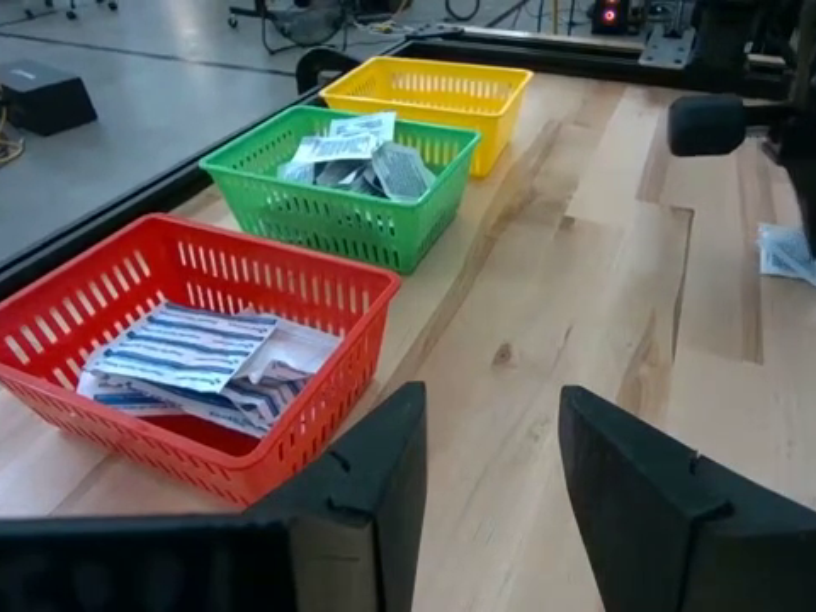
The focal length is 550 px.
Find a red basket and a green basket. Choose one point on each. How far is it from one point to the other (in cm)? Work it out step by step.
Red basket: pixel (184, 262), depth ≈ 29.5 cm
Green basket: pixel (366, 228), depth ≈ 32.3 cm
Gap in the image plane ≈ 9.7 cm
Depth gap = 32.3 - 29.5 = 2.8 cm
Total distance = sqrt(gap in the image plane^2 + depth gap^2) = sqrt(9.7^2 + 2.8^2) = 10.1 cm
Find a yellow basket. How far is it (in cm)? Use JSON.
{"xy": [441, 92], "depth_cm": 51.3}
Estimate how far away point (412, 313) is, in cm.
31.8
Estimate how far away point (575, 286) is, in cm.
33.7
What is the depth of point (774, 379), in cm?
27.6
